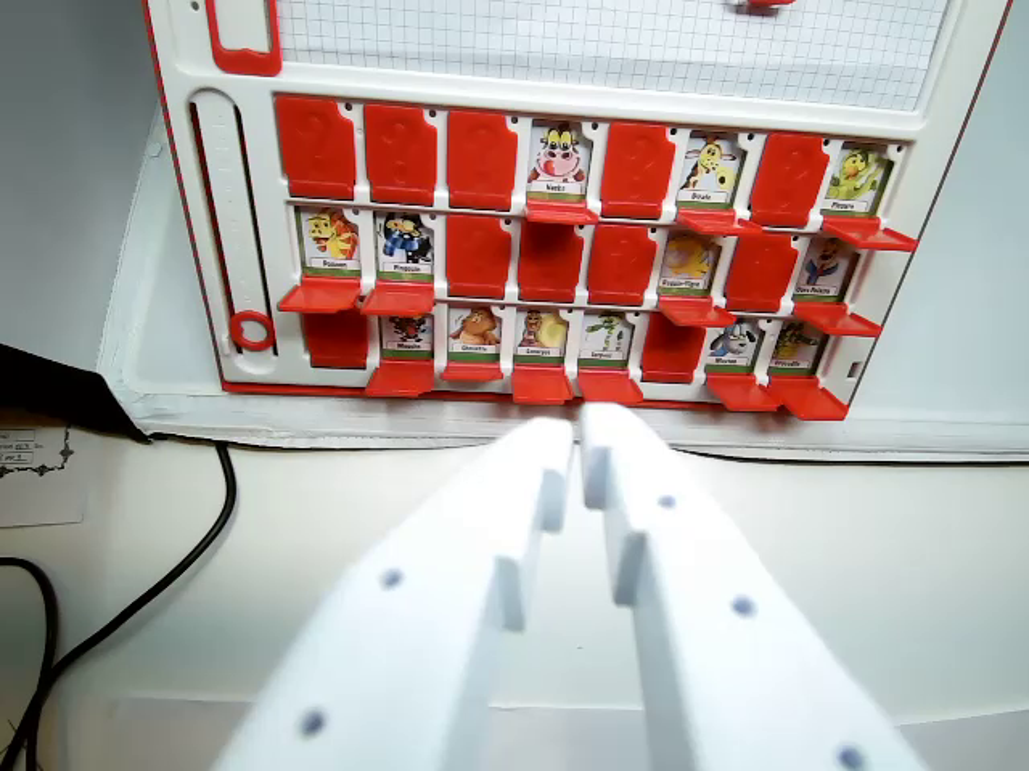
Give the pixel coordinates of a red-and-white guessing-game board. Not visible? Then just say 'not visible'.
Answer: 233,241
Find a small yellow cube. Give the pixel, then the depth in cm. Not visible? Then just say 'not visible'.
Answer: not visible
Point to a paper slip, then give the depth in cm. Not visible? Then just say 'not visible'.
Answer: 36,474, 26.4 cm
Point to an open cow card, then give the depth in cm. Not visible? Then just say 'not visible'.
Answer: 557,163, 23.0 cm
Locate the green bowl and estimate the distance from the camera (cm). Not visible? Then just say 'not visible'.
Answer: not visible
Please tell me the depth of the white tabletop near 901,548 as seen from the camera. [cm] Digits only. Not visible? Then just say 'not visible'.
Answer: 29.2
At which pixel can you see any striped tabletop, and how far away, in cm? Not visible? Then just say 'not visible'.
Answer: not visible
